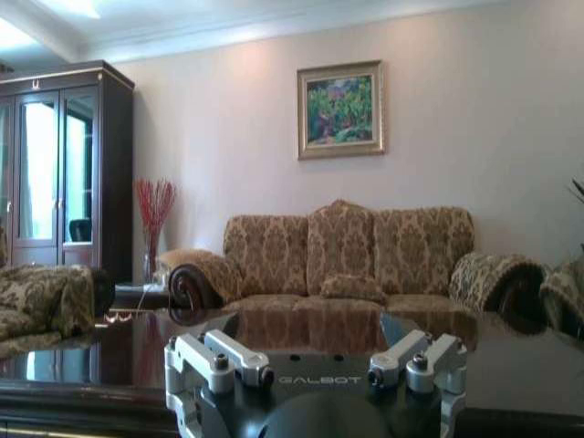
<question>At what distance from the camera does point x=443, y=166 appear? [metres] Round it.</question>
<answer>About 2.6 m.</answer>
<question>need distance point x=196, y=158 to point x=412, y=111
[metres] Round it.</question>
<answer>About 2.1 m.</answer>
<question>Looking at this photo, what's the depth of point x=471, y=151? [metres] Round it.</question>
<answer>About 2.6 m.</answer>
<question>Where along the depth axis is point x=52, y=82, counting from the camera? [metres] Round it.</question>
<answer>About 2.9 m.</answer>
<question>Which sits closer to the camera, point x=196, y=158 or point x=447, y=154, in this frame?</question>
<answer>Point x=447, y=154.</answer>
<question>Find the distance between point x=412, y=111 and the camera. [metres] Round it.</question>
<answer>About 2.7 m.</answer>
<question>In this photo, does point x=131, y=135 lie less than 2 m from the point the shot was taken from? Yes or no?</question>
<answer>No.</answer>
